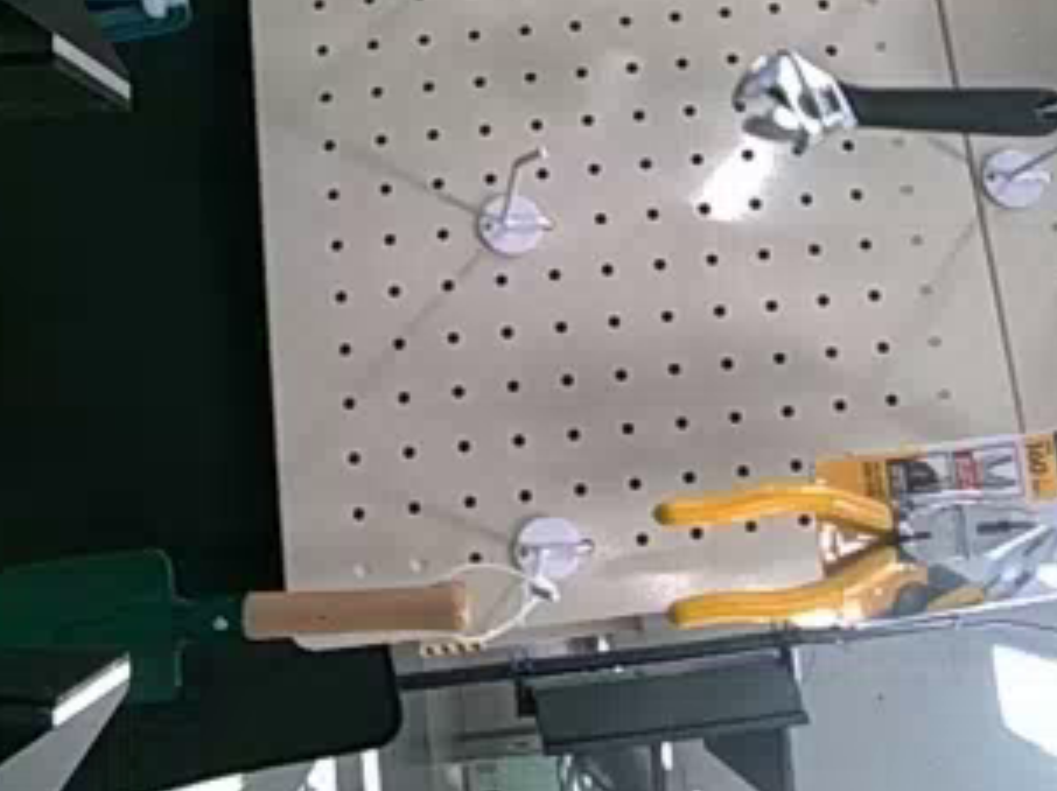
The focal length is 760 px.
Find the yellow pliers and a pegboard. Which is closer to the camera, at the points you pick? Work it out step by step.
Yellow pliers: at (862, 582), depth ≈ 30.8 cm
Pegboard: at (736, 327), depth ≈ 40.9 cm
Depths: 30.8 < 40.9
Closer to the camera: yellow pliers
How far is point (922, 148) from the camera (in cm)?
42.5
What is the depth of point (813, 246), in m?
0.416
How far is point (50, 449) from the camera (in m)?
0.407
